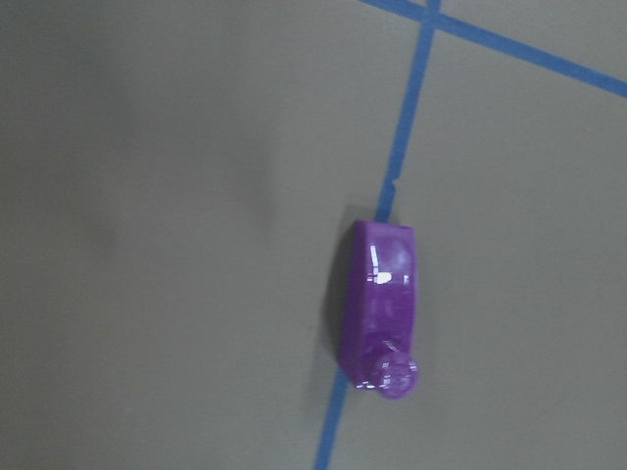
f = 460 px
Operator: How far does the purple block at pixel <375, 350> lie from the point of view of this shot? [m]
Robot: Roughly 0.251 m from the viewpoint.
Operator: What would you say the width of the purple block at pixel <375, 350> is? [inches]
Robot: Just about 1.6 in.
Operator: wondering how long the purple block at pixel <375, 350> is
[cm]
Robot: I make the purple block at pixel <375, 350> about 9.1 cm.
